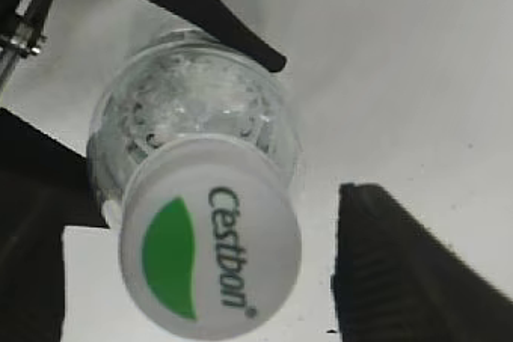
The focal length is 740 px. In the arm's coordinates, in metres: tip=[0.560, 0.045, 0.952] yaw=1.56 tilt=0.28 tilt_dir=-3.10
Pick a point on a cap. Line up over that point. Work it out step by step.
Cap: pixel (210, 250)
Going straight down, the gripper lands at: (204, 239)
Offset right in the image ≈ 0.001 m
Offset up in the image ≈ -0.002 m
Image right, in the arm's axes = (cos(yaw), sin(yaw)) = (cos(1.56), sin(1.56)) = (0.011, 1.000)
Image up, in the arm's axes = (-sin(yaw), cos(yaw)) = (-1.000, 0.011)
Move = offset right · image right + offset up · image up = 0.001 · (0.011, 1.000) + (-0.002) · (-1.000, 0.011) = (0.002, 0.001) m
Target = tip + move = (0.560, 0.045) + (0.002, 0.001) = (0.562, 0.046) m
Length of the move = √(0.002² + 0.001²) = 0.002 m
Lined up already (within 0.02 m)? 0.002 < 0.02, so yes
